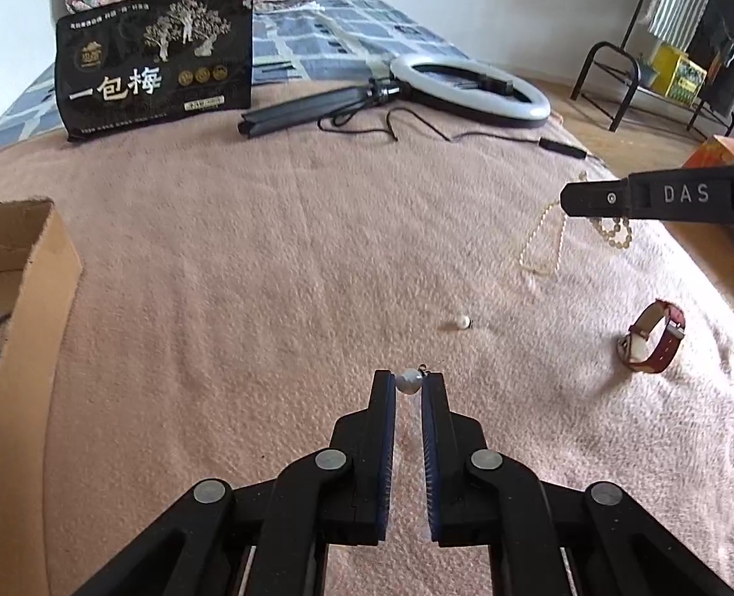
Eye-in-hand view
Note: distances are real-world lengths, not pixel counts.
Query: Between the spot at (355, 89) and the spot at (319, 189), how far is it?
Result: 17.5 centimeters
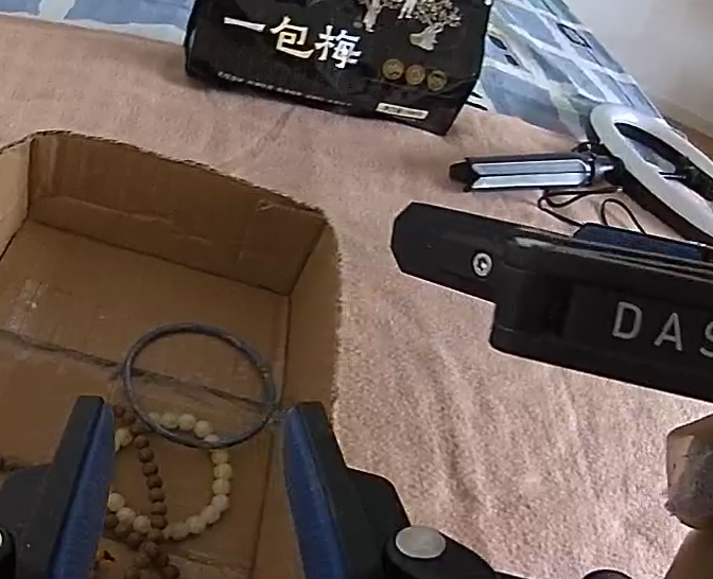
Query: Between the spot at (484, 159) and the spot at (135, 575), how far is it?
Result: 39.9 centimeters
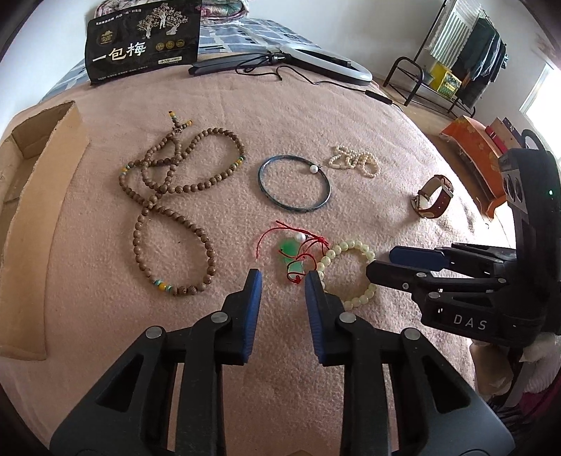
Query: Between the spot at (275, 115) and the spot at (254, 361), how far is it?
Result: 27.0 centimeters
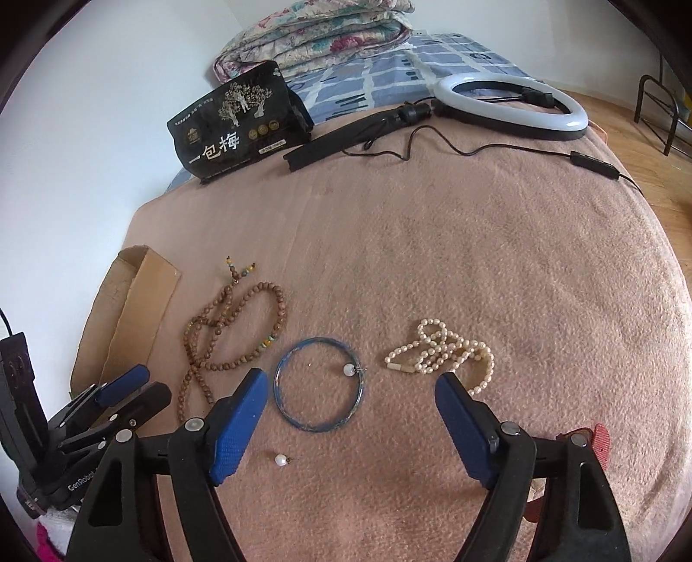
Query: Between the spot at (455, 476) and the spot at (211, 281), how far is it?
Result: 29.9 centimeters
